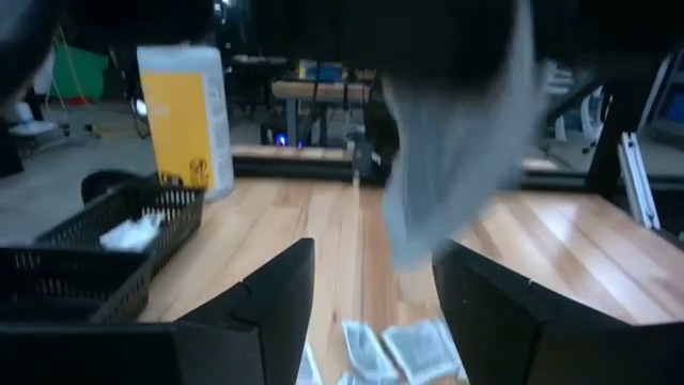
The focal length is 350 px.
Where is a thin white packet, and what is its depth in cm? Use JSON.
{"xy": [369, 358], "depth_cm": 26.7}
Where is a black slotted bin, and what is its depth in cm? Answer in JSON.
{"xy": [62, 287], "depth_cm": 31.7}
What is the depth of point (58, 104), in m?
4.342
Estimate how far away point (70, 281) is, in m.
0.314
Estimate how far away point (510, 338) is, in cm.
6.6
